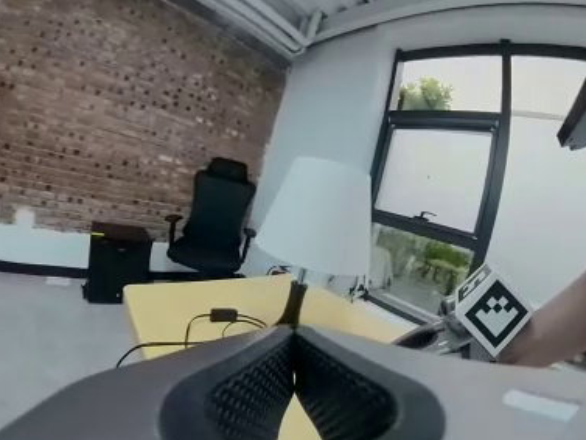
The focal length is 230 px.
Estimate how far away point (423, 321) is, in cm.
142.1
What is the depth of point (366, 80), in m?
1.77
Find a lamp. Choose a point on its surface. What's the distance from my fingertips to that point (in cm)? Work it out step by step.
Where the fingertips would meet: pixel (305, 317), depth: about 11.0 cm
Lamp: pixel (314, 223), depth: about 34.6 cm
Forward = object depth - fingertip depth = 34.6 - 11.0 = 23.6 cm
Right of the fingertips: about 3.0 cm
Down from the fingertips: about -3.4 cm
Straight-line distance = sqrt(forward^2 + right^2 + down^2) = sqrt(23.6^2 + 3.0^2 + (-3.4)^2) = 24.0 cm
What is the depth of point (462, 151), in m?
1.44
